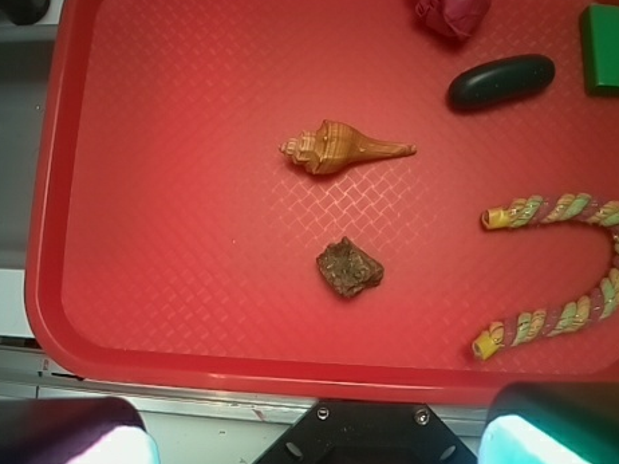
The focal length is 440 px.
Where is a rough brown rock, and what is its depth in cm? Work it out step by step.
Location: (349, 268)
Opposite edges: (326, 248), (367, 288)
Span in the image = sqrt((367 - 326)^2 + (288 - 248)^2) = 57 px
True span: about 3.5 cm
Depth = focal length * true span / span in the image = 440 * 3.5 / 57 = 27.0 cm
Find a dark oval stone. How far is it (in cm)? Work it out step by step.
Location: (499, 83)
Opposite edges: (448, 97), (553, 65)
Span in the image = sqrt((553 - 448)^2 + (97 - 65)^2) = 110 px
True span: about 7.2 cm
Depth = focal length * true span / span in the image = 440 * 7.2 / 110 = 28.8 cm
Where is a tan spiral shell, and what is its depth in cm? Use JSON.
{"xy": [339, 149], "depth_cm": 26.5}
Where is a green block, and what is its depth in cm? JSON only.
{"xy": [607, 48], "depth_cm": 27.8}
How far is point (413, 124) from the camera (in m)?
0.292
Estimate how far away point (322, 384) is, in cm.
26.6
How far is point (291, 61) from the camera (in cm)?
29.9
